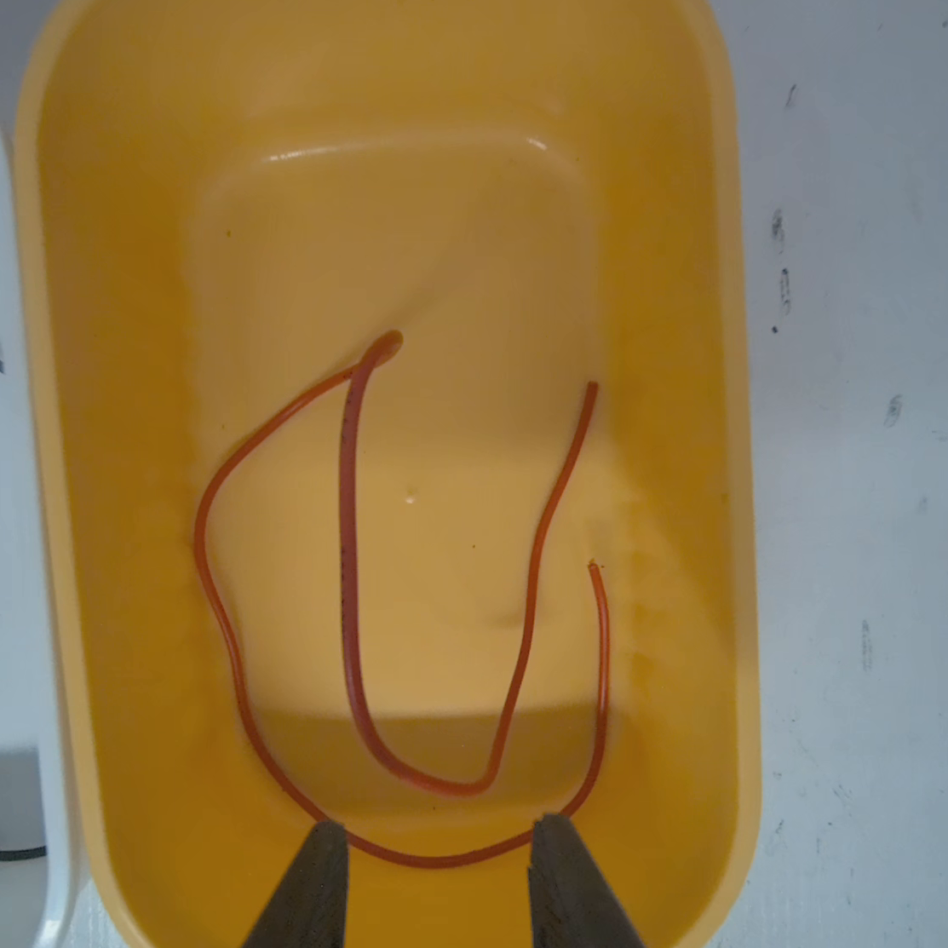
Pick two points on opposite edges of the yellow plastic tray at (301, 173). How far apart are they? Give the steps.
Real size ≈ 15.9 cm
Opposite edges: (44, 503), (750, 471)
Size in the image = √((750 − 44)² + (503 − 471)²) = 707 px
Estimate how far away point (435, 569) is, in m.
0.187
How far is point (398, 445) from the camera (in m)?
0.187
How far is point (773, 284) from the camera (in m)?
0.192
